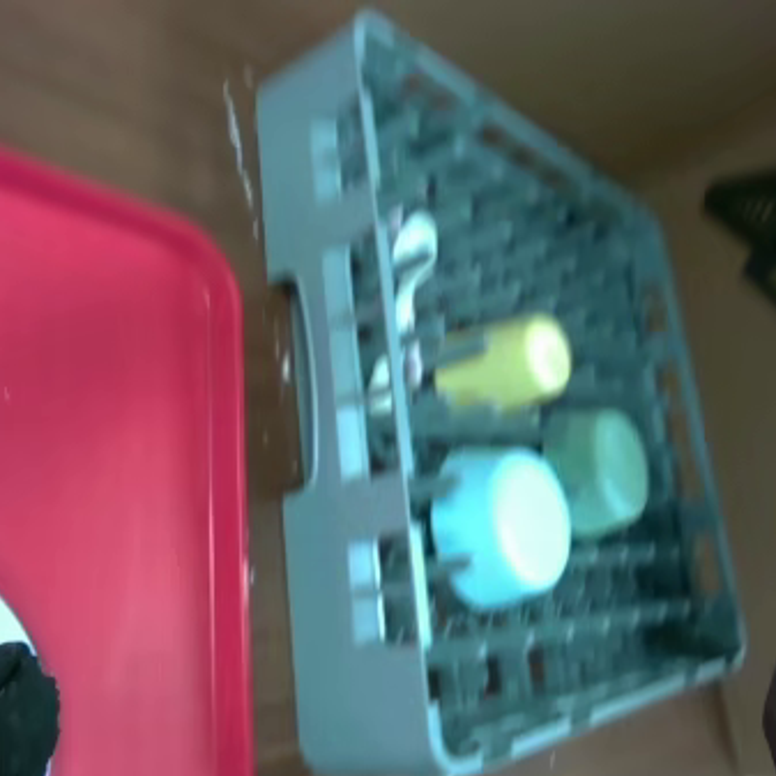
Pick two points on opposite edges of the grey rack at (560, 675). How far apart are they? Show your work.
True span ≈ 48.9 cm
Opposite edges: (478, 85), (526, 753)
Span in pixels = √((526 - 478)² + (753 - 85)²) = 670 px
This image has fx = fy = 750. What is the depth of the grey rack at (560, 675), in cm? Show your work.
Depth = focal length × true span / span in pixels = 750 × 48.9 / 670 = 54.7 cm
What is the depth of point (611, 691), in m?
0.552
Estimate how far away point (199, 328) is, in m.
0.459
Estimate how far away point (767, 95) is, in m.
0.859
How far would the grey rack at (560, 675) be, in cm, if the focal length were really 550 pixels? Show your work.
Depth = focal length × true span / span in pixels = 550 × 48.9 / 670 = 40.1 cm
